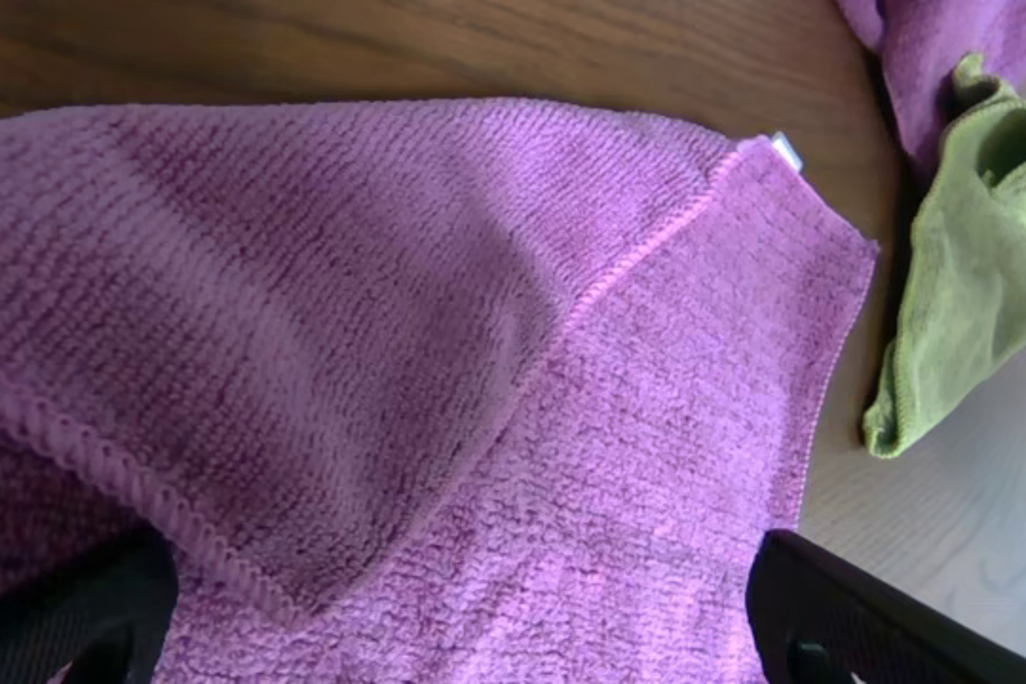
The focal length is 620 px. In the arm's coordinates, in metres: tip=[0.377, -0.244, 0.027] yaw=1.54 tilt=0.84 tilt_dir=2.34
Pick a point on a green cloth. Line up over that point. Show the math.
Green cloth: at (977, 306)
Where the gripper would land: (390, 542)
Error right in the image ≈ 0.350 m
Error up in the image ≈ 0.081 m
Image right, in the arm's axes = (cos(yaw), sin(yaw)) = (cos(1.54), sin(1.54)) = (0.031, 1.000)
Image up, in the arm's axes = (-sin(yaw), cos(yaw)) = (-1.000, 0.031)
Move = error right * image right + error up * image up = 0.350 * (0.031, 1.000) + 0.081 * (-1.000, 0.031) = (-0.070, 0.353) m
New position = tip + move = (0.377, -0.244) + (-0.070, 0.353) = (0.307, 0.109) m
Length of the move = sqrt((-0.070)^2 + 0.353^2) = 0.360 m
Already lined up (within 0.02 m)? 0.360 >= 0.02, so no
